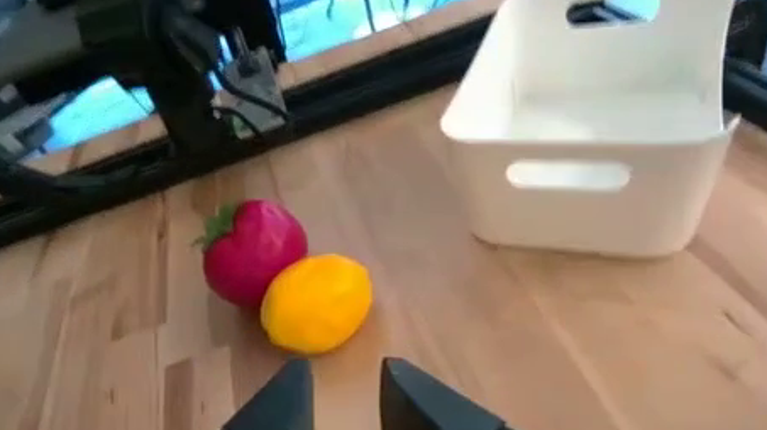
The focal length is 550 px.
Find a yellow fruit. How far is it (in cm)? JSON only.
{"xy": [319, 297], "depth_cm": 29.9}
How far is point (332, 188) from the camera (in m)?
0.437
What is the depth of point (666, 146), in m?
0.244
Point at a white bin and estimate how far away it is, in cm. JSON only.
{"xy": [601, 102], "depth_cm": 40.3}
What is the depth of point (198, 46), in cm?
44.2
